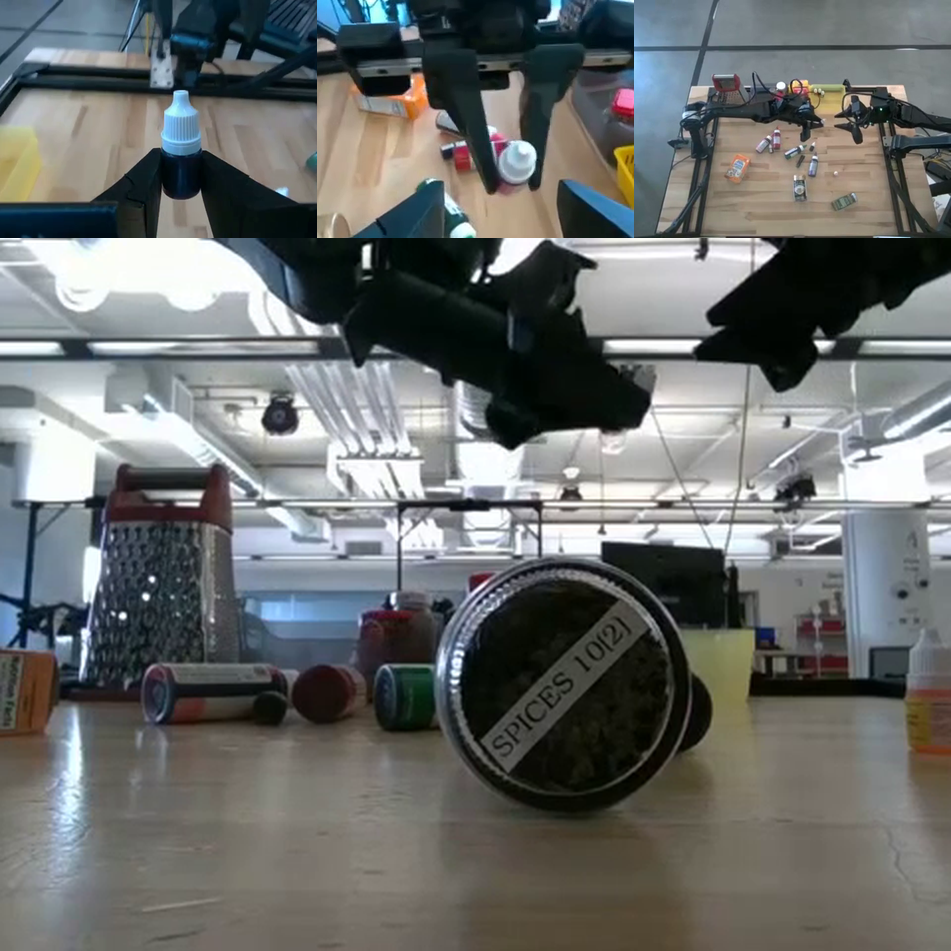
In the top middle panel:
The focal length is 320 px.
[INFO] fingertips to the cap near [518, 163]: 0.038 m
